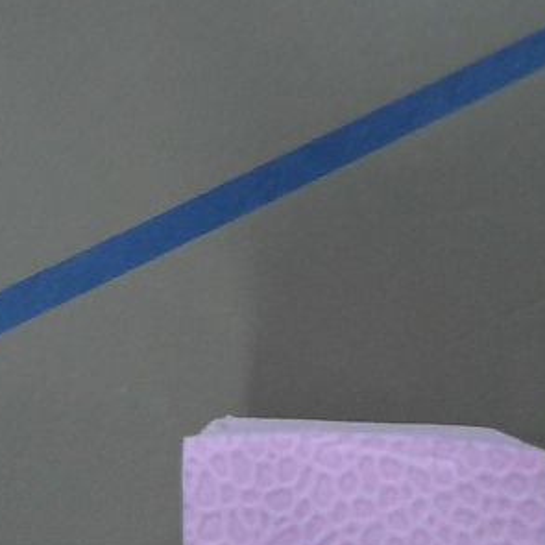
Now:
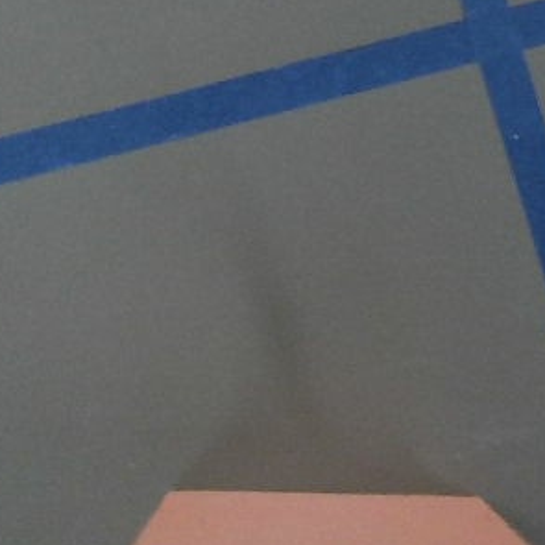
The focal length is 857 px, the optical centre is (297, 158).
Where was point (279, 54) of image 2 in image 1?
out of view
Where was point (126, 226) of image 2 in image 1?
out of view
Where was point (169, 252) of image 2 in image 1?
out of view
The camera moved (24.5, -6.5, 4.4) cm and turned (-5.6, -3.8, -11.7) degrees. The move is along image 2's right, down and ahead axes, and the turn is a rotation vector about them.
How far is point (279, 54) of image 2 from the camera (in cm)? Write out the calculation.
Match in image 1: out of view, so can't triangulate
Depth ≈ 19.3 cm
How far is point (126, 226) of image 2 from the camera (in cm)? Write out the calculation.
Match in image 1: out of view, so can't triangulate
Depth ≈ 18.7 cm
